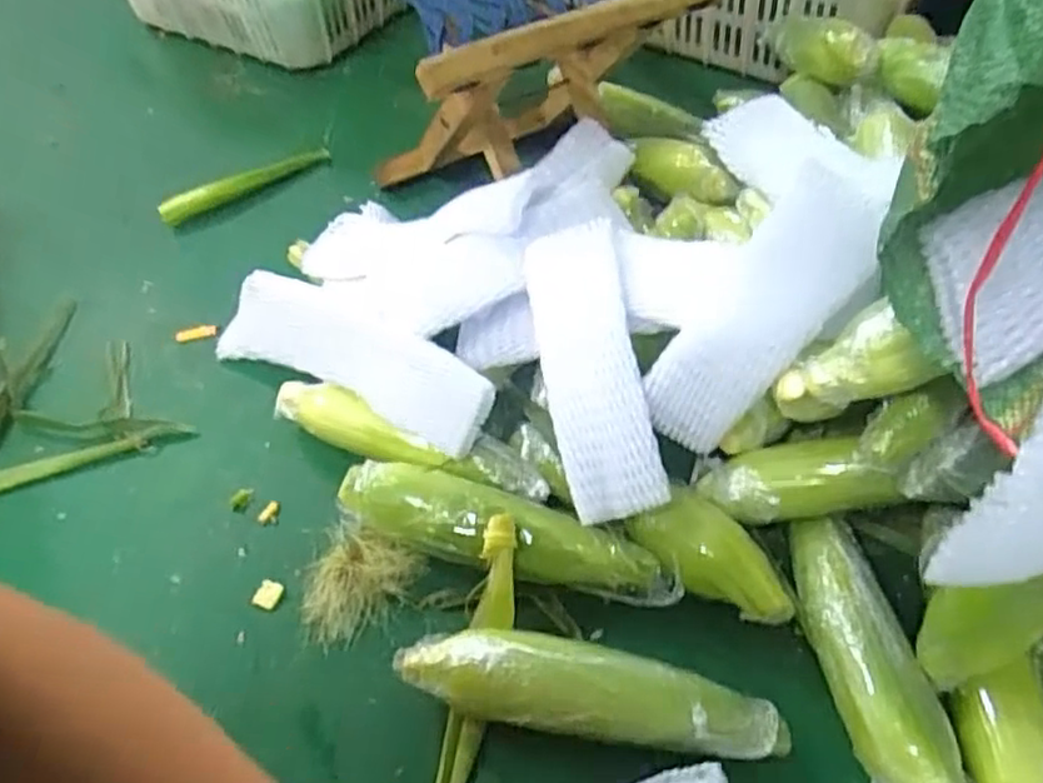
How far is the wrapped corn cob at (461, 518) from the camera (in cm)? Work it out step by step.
Edges: (341, 483), (682, 590)
Physical size ≈ 25.7 cm
Size in the image = √((682 - 341)² + (590 - 483)²) = 357 px
Focal length ≈ 800 px
Distance = focal length × physical size / size in the image = 800 × 25.7 / 357 = 57.6 cm
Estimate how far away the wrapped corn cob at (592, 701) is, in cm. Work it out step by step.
Edges: (394, 656), (786, 726)
Physical size ≈ 25.2 cm
Size in the image = √((786 - 394)² + (726 - 656)²) = 398 px
Distance = focal length × physical size / size in the image = 800 × 25.2 / 398 = 50.7 cm
